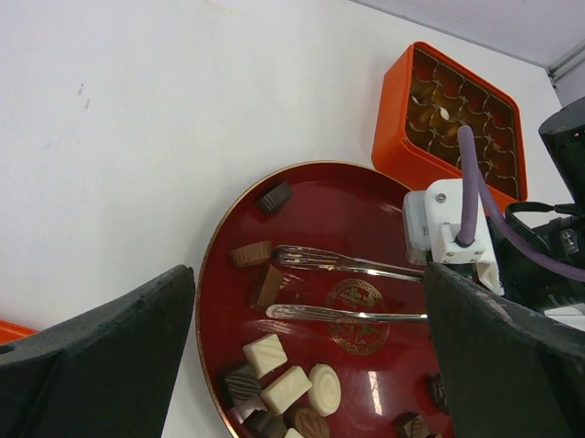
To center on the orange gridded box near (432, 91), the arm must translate right.
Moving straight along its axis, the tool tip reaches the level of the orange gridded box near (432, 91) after 37 cm.
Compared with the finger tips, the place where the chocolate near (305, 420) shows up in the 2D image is lower.
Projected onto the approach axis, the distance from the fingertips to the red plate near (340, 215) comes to 18 cm.
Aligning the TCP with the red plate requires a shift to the right.
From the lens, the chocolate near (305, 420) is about 30 cm away.
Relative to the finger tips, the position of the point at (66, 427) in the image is lower.
